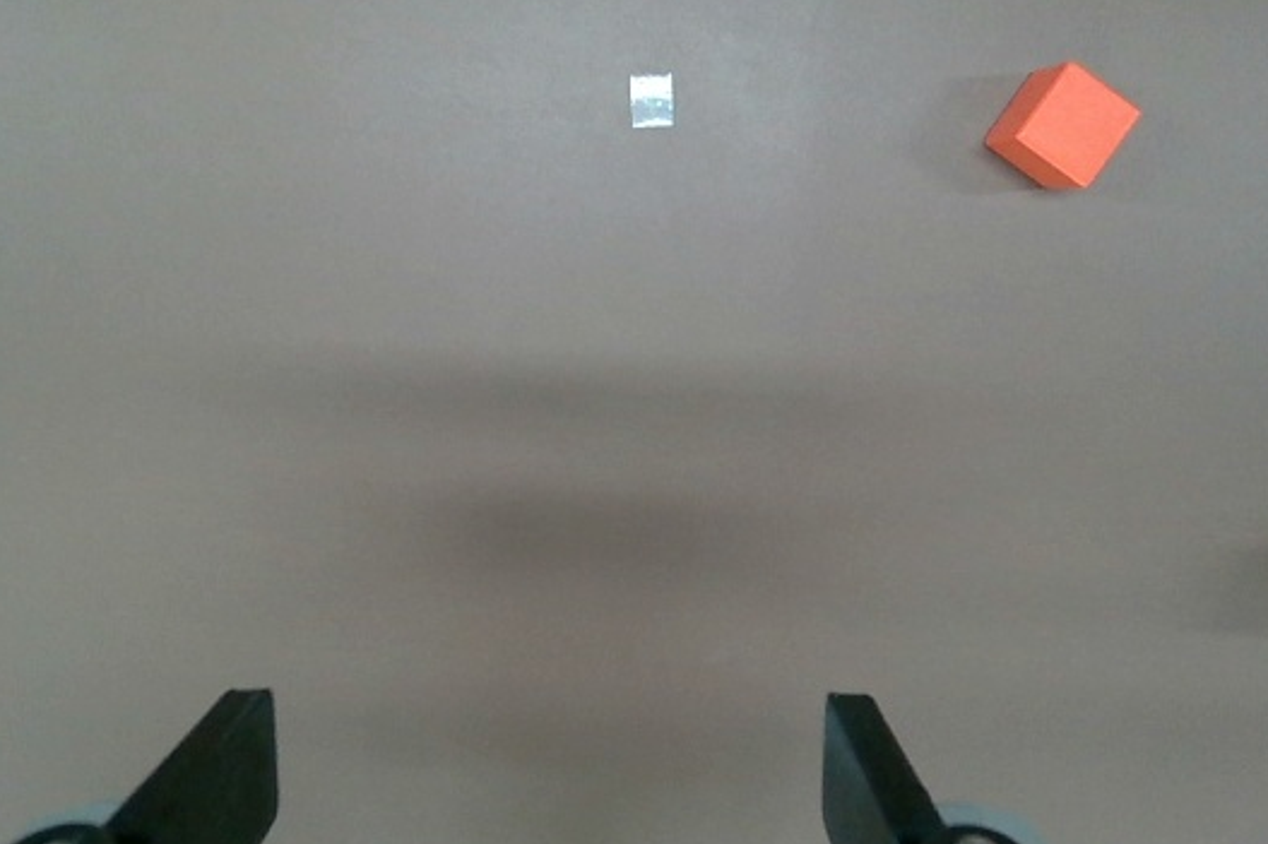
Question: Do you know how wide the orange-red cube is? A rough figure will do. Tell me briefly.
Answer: Approximately 61 mm.

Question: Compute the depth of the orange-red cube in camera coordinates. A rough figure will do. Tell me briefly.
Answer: Maybe 498 mm.

